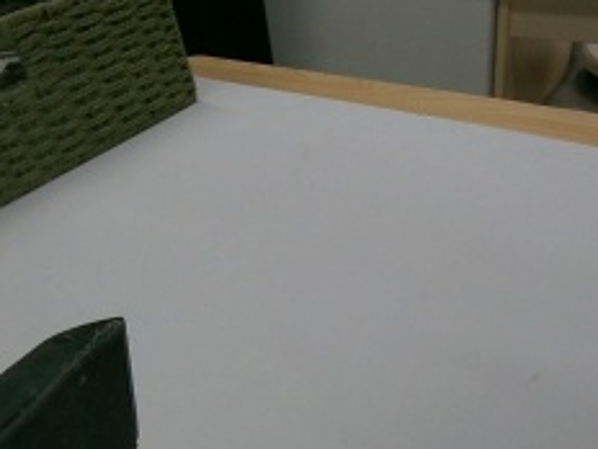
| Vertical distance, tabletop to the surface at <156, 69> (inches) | 1.7 |
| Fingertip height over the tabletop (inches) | 4.8 |
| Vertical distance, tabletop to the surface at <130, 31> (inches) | 3.1 |
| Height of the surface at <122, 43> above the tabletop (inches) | 2.8 |
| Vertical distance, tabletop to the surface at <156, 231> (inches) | 0.0 |
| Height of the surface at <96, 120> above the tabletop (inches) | 1.0 |
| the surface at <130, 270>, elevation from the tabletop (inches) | 0.0 |
